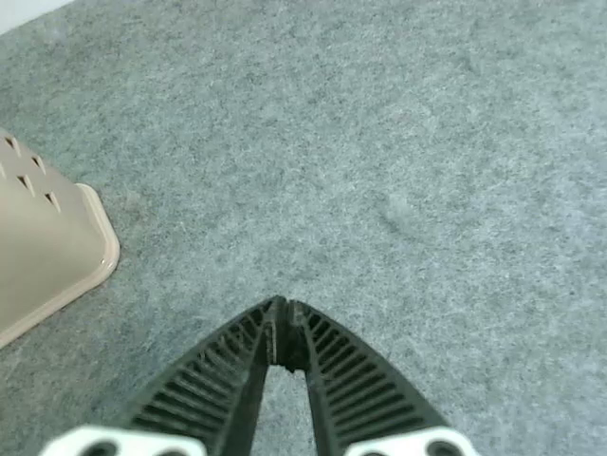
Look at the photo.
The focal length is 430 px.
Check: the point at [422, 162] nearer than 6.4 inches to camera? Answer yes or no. No
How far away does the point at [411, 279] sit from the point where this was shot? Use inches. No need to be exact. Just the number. 8
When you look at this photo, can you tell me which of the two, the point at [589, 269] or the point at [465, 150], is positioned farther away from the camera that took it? point at [465, 150]
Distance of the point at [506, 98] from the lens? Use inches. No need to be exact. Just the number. 9
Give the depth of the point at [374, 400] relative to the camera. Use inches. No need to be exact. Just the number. 3
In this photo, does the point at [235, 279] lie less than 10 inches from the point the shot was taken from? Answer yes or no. Yes
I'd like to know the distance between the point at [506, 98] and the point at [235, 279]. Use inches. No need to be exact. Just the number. 7
